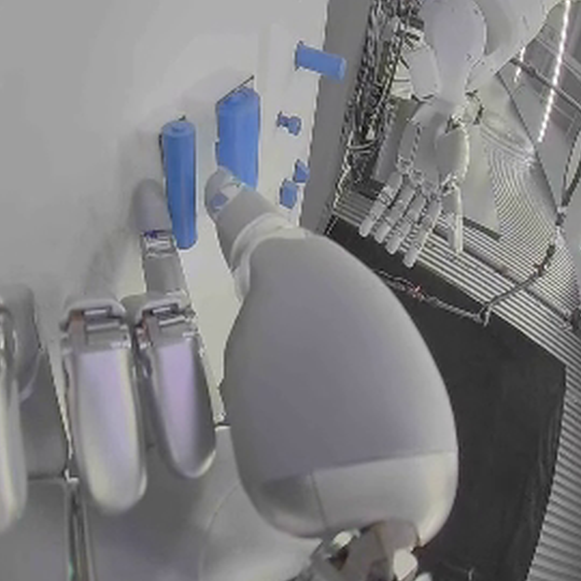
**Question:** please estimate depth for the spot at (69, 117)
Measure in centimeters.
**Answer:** I'd estimate 7.9 centimeters.

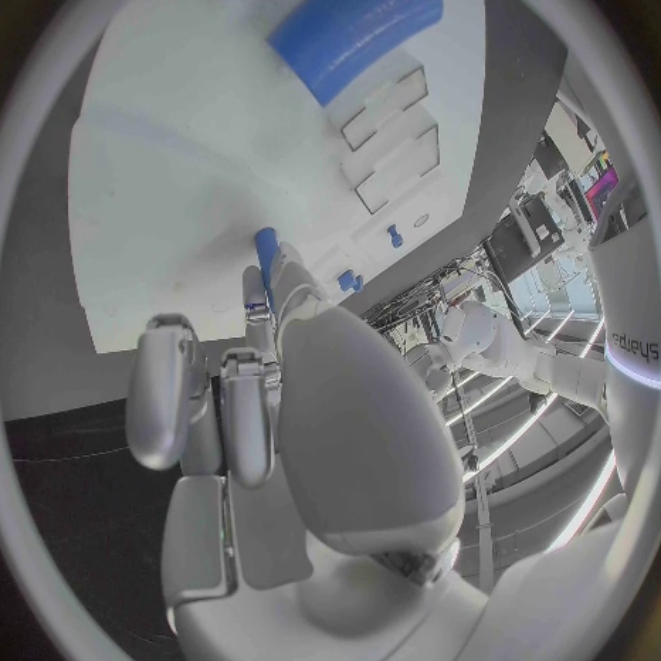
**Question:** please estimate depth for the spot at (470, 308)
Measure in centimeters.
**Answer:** I'd estimate 30.1 centimeters.

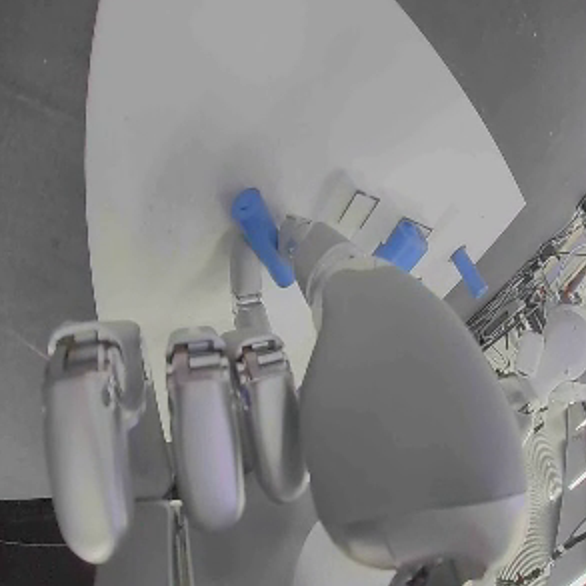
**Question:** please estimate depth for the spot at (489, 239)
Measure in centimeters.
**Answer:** I'd estimate 27.8 centimeters.

